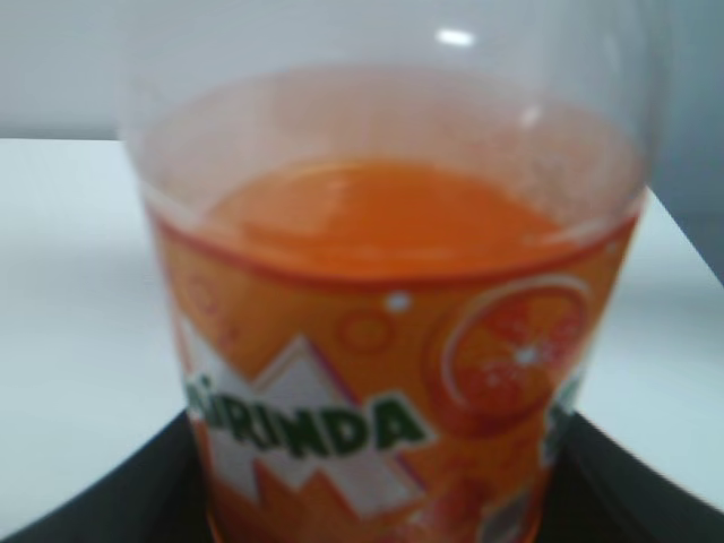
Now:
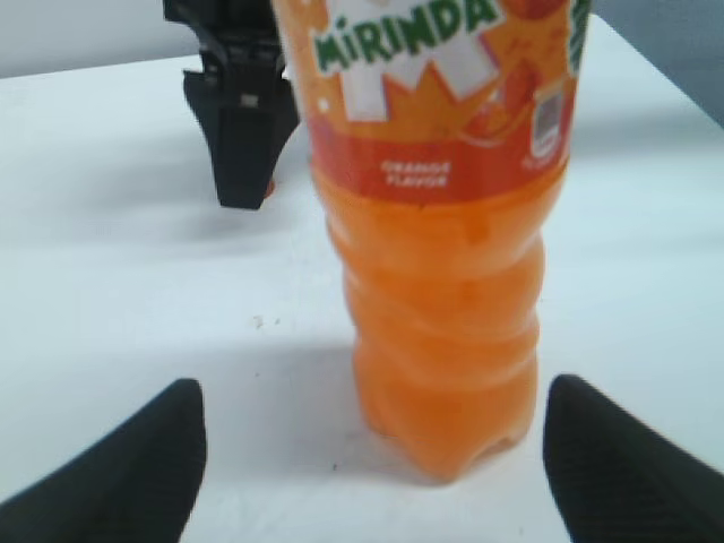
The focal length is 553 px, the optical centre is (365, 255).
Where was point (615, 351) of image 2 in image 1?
out of view
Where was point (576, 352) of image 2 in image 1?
out of view
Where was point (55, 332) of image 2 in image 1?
out of view
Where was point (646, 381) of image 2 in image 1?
out of view
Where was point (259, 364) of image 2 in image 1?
out of view
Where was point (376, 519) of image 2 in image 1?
out of view
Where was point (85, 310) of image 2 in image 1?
out of view
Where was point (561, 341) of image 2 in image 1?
out of view
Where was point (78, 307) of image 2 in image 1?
out of view
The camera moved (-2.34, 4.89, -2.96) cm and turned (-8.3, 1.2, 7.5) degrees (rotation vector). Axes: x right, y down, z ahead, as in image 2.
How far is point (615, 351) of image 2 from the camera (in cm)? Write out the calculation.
In image 1: out of view, so can't triangulate
Depth ≈ 25.4 cm
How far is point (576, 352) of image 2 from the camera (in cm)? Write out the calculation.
In image 1: out of view, so can't triangulate
Depth ≈ 25.4 cm
